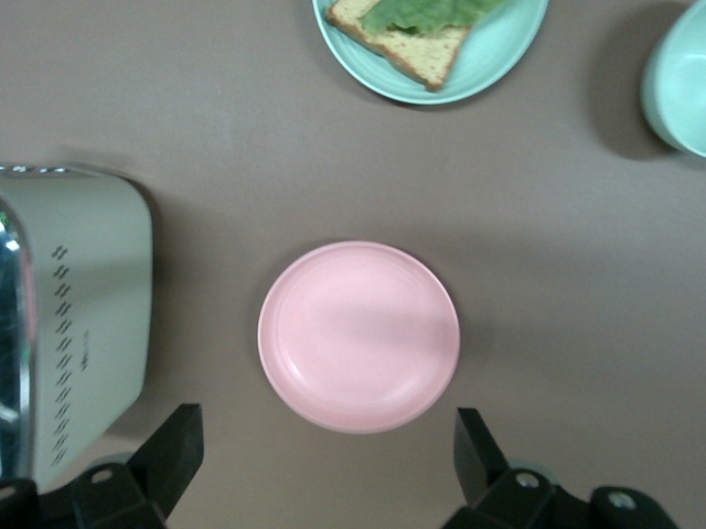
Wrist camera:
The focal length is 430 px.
Relative to my fingers, the blue plate at [493, 46] is on my right.
Along where the gripper points, the separation between its tips and the pink plate at [359, 335] is 0.28 metres.
Depth-wise, along the approach, the blue plate at [493, 46] lies in front of the fingers by 0.23 metres.
Horizontally, the pink plate at [359, 335] is offset from the gripper to the right.
